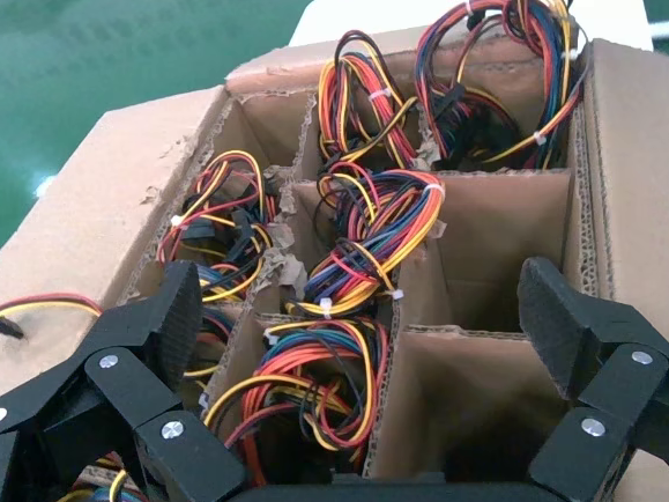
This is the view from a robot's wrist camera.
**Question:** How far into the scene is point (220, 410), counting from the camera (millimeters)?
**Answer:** 227

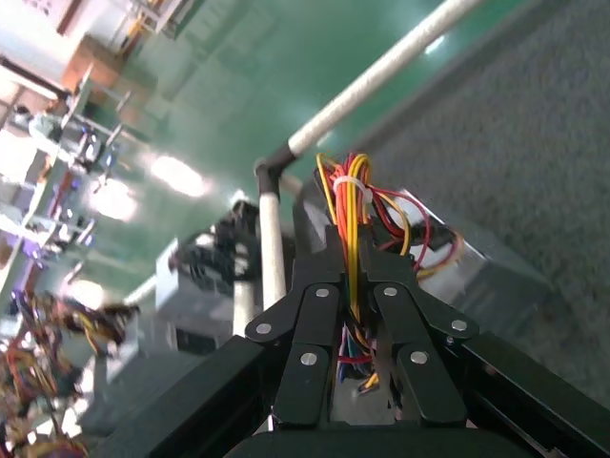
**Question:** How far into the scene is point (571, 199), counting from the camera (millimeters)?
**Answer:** 365

